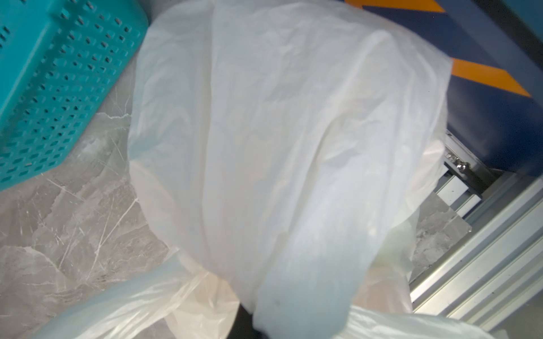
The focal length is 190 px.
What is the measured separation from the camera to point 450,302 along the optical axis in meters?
0.212

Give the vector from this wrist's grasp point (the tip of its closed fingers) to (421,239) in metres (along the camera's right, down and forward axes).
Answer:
(0.167, 0.026, 0.109)

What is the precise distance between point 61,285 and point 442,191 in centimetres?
48.4

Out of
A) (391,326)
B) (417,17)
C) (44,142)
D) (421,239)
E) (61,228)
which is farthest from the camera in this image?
(61,228)

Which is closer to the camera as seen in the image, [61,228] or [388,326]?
[388,326]

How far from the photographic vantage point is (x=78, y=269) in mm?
246

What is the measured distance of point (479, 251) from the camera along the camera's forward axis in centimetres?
20.0

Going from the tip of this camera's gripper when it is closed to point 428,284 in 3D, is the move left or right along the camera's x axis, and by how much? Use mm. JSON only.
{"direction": "right", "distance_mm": 182}

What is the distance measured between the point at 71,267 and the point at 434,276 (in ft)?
1.438

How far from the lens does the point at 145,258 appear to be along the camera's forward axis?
0.235 meters

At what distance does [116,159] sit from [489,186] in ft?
1.366

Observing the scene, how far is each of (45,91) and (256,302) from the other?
209 mm

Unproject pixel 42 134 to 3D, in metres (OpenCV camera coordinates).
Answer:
(-0.198, -0.025, 0.169)

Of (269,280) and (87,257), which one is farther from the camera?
(87,257)

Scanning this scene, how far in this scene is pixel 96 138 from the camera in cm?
21.8

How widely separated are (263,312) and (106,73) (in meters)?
0.229

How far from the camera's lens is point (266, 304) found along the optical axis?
0.220 ft

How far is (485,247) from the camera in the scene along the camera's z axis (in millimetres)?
199

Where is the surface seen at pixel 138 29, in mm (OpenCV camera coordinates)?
(-118, -117, 177)

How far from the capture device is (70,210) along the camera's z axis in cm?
23.5

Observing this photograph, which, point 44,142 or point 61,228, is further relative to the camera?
point 61,228

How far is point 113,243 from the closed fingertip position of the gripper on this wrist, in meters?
0.239

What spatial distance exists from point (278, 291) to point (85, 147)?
270 millimetres

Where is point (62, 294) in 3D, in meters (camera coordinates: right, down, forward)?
(-0.271, 0.164, 0.254)

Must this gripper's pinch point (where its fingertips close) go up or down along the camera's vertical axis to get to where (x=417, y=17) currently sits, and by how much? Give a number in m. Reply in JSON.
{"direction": "up", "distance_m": 0.156}

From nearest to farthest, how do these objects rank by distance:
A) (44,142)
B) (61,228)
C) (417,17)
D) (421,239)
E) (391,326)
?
1. (391,326)
2. (417,17)
3. (44,142)
4. (421,239)
5. (61,228)

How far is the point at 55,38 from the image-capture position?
12.8 centimetres
